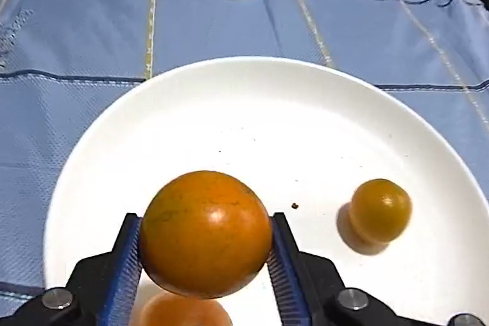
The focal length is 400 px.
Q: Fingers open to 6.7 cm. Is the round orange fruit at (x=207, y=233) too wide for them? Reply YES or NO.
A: NO
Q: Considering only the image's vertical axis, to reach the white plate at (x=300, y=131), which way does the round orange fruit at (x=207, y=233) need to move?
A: up
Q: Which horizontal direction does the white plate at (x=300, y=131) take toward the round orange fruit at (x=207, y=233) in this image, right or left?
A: left
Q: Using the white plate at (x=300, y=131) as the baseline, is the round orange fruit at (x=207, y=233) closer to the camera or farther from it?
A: closer
